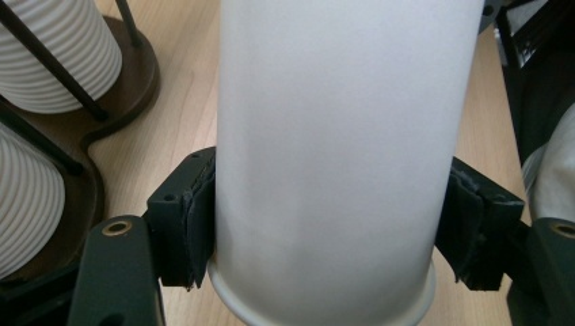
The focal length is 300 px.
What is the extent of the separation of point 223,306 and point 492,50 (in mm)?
309

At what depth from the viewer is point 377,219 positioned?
64mm

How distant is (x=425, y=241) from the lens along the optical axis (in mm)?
72

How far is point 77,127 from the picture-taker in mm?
184

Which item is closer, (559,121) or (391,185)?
(391,185)

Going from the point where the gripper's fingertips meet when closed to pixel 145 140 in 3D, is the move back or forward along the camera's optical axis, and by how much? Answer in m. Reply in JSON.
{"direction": "forward", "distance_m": 0.086}

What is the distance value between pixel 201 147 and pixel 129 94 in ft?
0.198

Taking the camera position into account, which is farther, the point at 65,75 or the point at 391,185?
the point at 65,75

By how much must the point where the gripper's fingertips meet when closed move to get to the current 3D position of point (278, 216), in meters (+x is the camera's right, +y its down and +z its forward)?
(-0.012, 0.010, -0.046)

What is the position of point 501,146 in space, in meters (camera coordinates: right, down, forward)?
(0.167, -0.013, 0.228)

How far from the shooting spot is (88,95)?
0.170 m

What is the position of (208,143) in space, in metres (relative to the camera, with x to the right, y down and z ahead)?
(-0.054, -0.014, 0.201)

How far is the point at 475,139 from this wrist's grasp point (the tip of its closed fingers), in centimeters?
18.0

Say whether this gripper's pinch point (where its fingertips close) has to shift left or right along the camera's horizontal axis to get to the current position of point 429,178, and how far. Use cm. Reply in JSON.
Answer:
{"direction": "right", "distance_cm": 2.2}

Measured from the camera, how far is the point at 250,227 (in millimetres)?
71

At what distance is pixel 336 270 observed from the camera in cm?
6.7

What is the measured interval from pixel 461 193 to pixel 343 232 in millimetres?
36

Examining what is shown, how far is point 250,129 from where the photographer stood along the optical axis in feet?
0.213

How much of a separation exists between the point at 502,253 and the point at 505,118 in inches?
8.54

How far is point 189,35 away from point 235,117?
20.6cm

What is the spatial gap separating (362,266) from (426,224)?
19 millimetres

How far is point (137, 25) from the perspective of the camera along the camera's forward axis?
23.8 centimetres

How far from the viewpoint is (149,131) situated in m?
0.201

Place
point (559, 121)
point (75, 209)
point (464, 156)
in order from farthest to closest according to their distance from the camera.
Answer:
point (559, 121) > point (464, 156) > point (75, 209)

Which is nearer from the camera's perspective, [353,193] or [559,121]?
[353,193]

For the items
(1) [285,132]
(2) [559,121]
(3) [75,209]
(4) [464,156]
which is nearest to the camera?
(1) [285,132]

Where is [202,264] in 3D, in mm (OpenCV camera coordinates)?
(-24, 28, 82)
